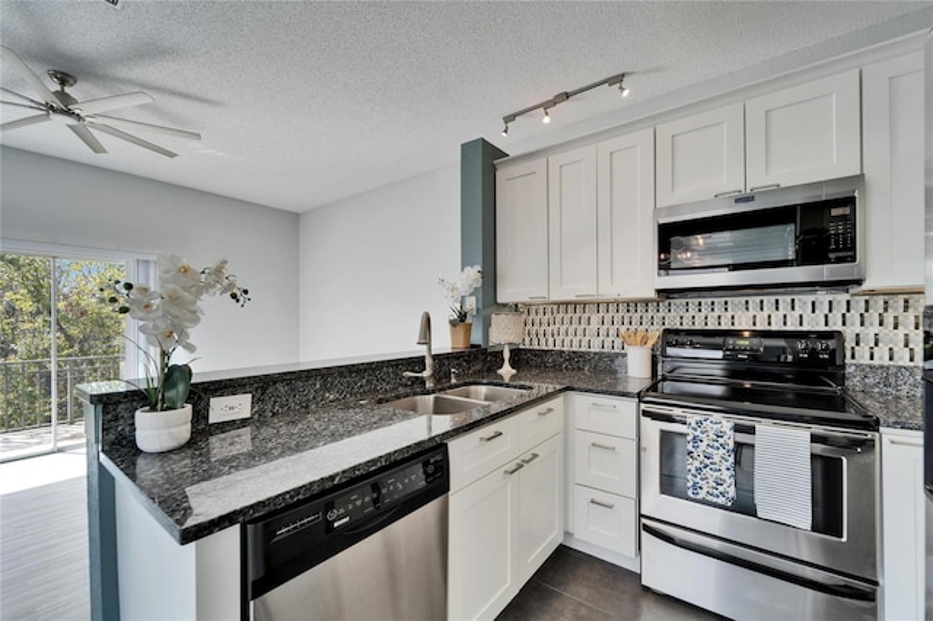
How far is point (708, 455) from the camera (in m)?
1.611
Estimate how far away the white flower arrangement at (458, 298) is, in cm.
242.8
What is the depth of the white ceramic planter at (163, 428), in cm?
105.9
